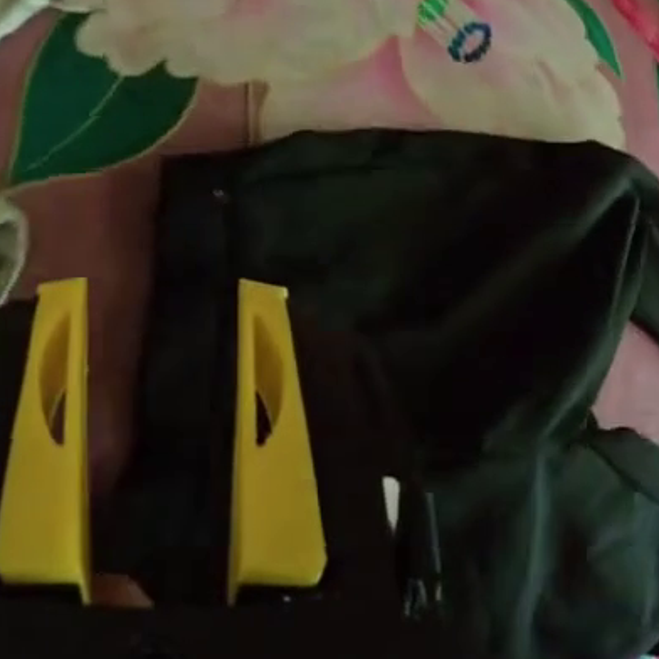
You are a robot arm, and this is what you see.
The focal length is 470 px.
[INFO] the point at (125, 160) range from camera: 33.8 centimeters.
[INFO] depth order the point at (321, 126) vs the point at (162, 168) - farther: The point at (321, 126).
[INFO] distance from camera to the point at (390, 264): 39.8 centimeters.
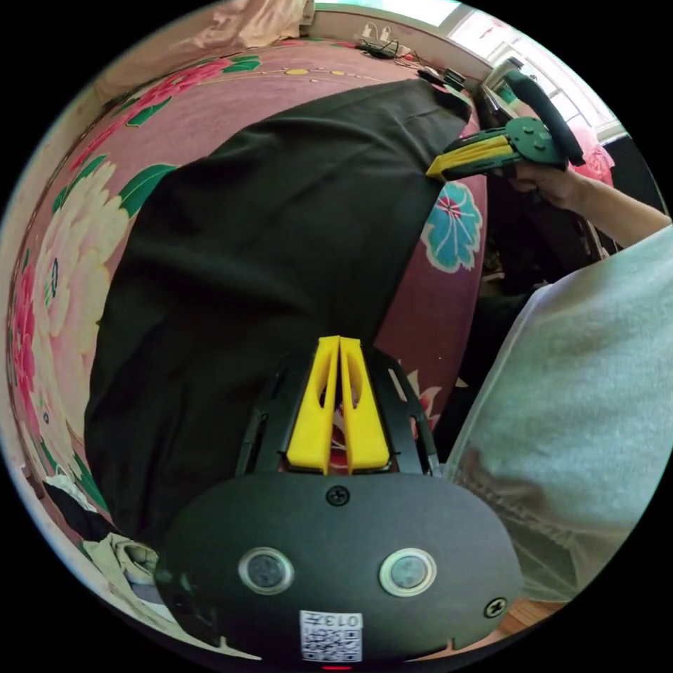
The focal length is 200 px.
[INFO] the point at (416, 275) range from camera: 22.8 centimeters.
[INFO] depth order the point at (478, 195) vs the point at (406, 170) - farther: The point at (478, 195).
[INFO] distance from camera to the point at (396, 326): 22.0 centimeters.
